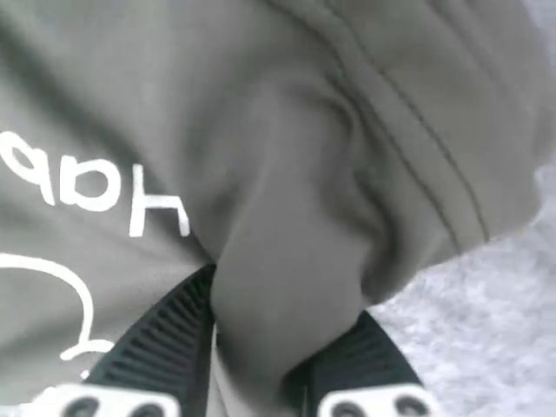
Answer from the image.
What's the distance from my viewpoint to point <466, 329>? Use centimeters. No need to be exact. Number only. 12
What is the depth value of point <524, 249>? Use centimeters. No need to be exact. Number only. 11
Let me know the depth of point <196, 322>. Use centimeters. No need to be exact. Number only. 10
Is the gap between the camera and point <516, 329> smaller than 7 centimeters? no
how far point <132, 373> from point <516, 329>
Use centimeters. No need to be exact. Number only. 11
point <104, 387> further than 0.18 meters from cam no
